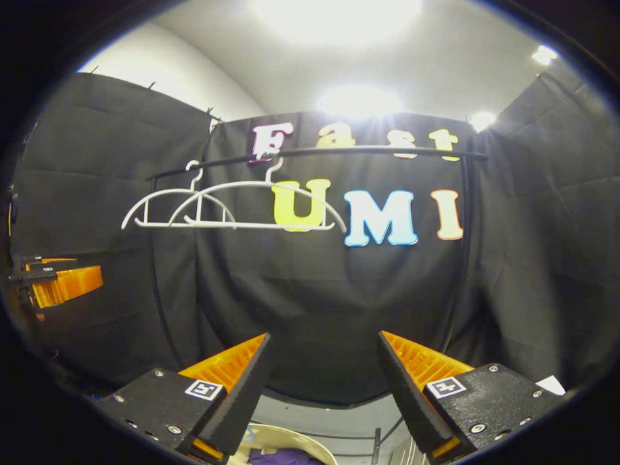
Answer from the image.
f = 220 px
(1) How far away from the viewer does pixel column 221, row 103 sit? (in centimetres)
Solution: 222.0
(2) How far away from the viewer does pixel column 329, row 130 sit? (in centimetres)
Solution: 120.5
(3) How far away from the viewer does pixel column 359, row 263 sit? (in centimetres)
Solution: 98.9
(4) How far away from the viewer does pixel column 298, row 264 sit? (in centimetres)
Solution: 104.6
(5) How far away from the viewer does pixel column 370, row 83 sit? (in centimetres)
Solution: 216.1
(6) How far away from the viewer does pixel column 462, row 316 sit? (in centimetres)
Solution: 85.0
